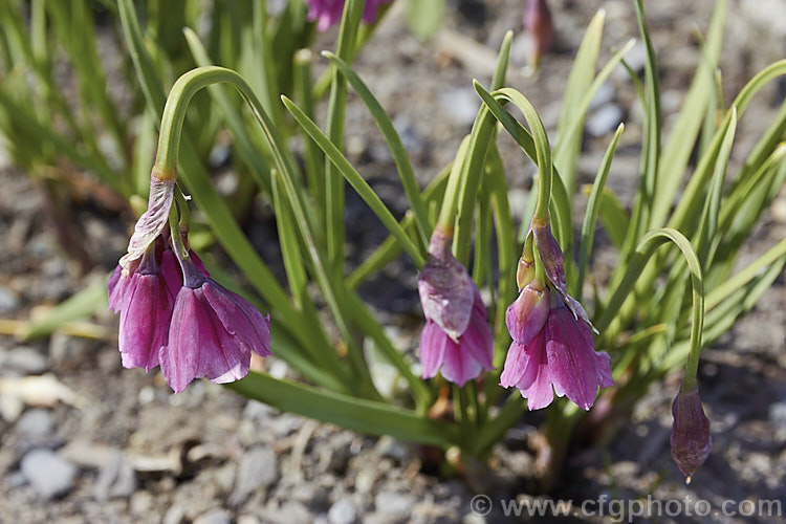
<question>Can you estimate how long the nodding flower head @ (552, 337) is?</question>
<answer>Approx. 2.8cm.</answer>
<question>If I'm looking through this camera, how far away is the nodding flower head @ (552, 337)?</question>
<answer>Approx. 20.2cm.</answer>
